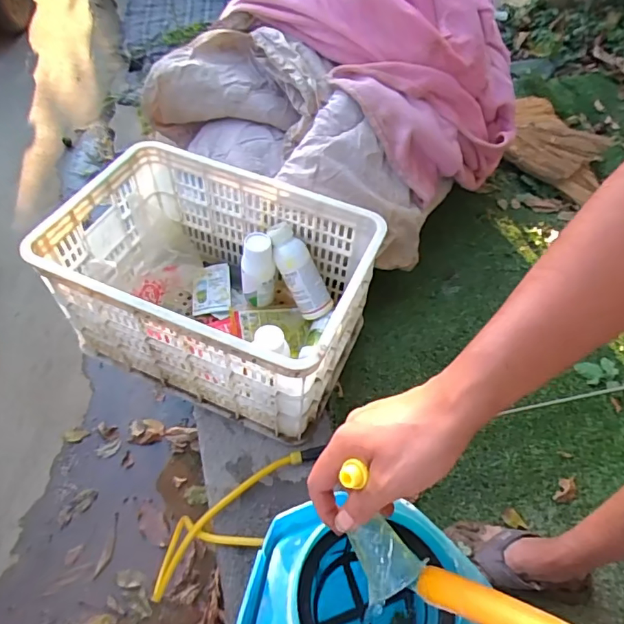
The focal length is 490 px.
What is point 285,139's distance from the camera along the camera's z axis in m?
1.125

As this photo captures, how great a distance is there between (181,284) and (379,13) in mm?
684

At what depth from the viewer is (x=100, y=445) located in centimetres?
134.2

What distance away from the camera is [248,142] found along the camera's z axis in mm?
1108

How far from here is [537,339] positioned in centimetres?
30.1

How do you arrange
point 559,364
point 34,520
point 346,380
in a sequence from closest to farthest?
point 559,364 < point 346,380 < point 34,520

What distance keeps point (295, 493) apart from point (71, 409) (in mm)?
855

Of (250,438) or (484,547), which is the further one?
(250,438)

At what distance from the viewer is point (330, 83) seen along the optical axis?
1.030 m

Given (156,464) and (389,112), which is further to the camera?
(156,464)

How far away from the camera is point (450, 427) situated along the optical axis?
0.314 m

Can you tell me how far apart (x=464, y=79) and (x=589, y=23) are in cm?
136.4

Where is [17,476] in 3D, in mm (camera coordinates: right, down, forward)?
(-767, 429, 1274)

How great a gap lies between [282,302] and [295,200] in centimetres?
27.9

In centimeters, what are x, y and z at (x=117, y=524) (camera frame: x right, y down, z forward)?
(-48.8, 53.2, 122.4)

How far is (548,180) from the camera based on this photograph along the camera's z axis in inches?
58.19

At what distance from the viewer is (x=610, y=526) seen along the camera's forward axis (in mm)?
679

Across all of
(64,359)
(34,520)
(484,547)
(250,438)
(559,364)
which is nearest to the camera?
(559,364)

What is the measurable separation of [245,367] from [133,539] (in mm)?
725

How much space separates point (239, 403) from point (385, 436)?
583 millimetres

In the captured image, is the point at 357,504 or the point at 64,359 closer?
the point at 357,504

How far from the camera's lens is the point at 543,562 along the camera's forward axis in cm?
76.2

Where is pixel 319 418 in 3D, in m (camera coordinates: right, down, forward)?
(0.014, 0.202, 0.931)
